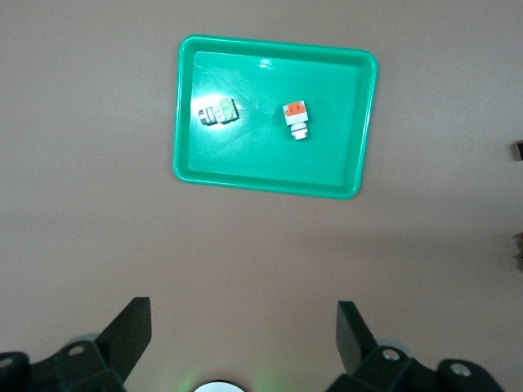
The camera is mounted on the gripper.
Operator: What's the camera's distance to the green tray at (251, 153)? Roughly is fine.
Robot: 23 inches
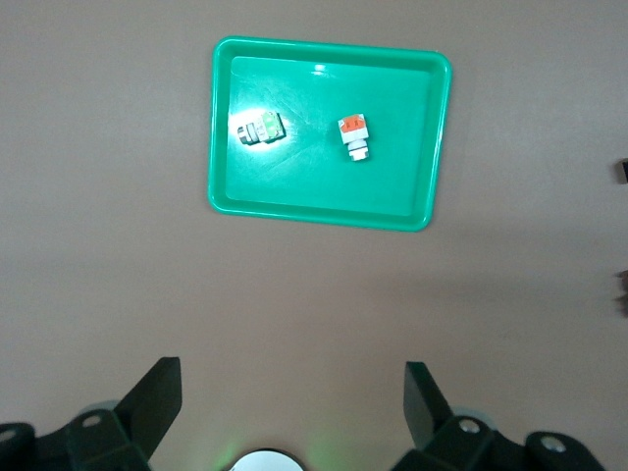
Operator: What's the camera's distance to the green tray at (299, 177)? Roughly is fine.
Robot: 23 inches
